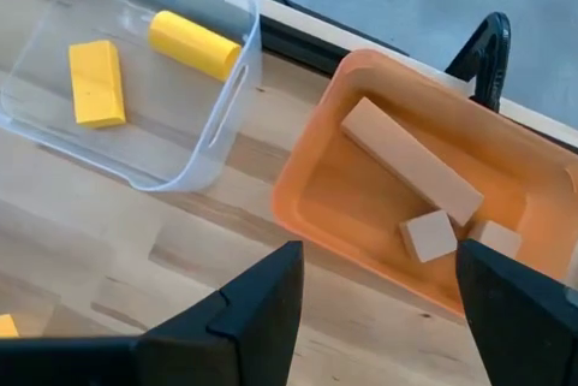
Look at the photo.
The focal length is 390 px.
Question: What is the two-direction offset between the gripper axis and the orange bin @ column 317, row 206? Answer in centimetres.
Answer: The gripper should go 3.4 cm to the left and 6.5 cm down.

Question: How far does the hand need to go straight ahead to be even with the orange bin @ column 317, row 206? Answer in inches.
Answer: Looks like 7.3 in.

